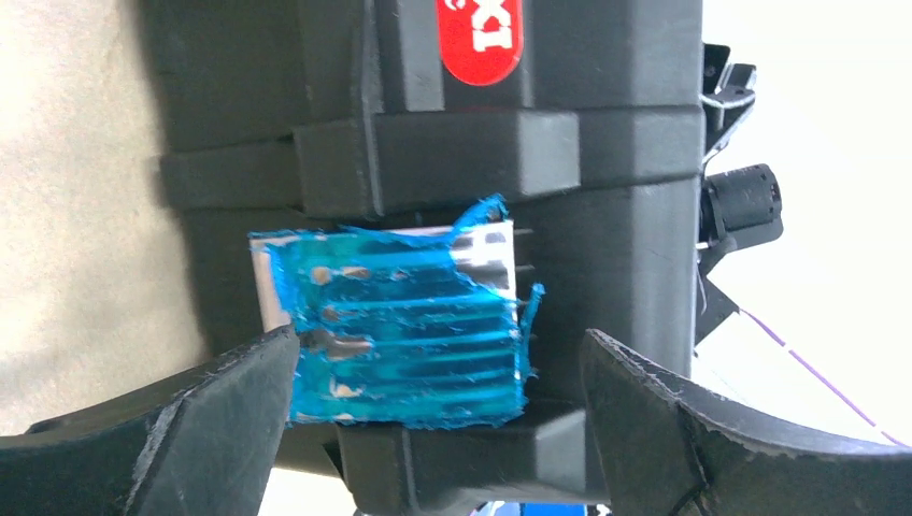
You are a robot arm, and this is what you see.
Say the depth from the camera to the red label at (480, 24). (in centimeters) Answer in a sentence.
I'd estimate 14.9 cm.
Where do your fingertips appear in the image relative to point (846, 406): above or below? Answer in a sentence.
In the image, the fingertips are above point (846, 406).
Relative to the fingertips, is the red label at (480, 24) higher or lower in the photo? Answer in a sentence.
In the photo, the red label at (480, 24) appears higher than the fingertips.
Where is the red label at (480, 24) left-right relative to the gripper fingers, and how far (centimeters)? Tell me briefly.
From here, 1.4 cm right.
